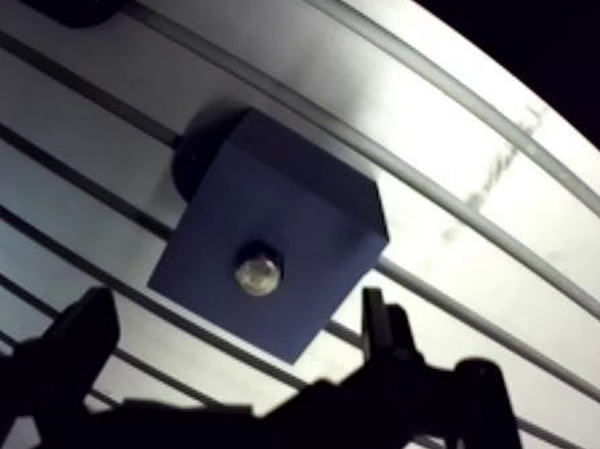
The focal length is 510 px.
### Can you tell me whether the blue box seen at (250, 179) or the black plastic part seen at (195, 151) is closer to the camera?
The blue box

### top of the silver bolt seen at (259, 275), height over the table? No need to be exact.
8 cm

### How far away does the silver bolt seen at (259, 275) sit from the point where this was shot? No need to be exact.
20 cm

